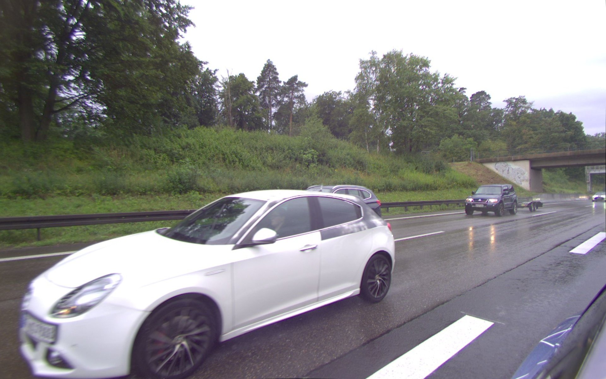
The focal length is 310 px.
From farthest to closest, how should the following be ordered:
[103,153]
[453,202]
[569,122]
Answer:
[569,122] → [453,202] → [103,153]

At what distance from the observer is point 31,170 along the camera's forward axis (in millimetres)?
11628

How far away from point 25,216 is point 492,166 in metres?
52.2

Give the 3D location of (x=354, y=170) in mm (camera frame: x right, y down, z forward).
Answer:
(4060, -1057, 22887)

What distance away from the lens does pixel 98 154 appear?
46.0 feet

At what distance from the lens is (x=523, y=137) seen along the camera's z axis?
7680 centimetres

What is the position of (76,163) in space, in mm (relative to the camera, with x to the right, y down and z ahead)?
(-9381, -901, 13204)

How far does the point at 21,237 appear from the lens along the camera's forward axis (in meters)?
8.15

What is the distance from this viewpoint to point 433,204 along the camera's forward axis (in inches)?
890

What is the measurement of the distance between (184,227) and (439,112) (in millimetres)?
35536

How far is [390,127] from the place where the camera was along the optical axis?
37.5m

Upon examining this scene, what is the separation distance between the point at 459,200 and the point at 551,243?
17306mm

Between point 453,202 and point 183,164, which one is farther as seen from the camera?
point 453,202

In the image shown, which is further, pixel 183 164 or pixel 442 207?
pixel 442 207

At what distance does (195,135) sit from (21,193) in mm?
10471

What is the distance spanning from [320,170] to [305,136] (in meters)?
3.22

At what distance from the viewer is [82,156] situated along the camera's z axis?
14.8m

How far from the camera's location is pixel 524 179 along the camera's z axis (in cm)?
4313

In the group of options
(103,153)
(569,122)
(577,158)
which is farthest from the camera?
(569,122)

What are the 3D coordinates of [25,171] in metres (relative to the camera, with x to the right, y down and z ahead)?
(-9.03, -0.44, 10.35)

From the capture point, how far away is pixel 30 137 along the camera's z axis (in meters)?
14.9

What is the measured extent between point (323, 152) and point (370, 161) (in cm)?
597

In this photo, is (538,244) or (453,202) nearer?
(538,244)
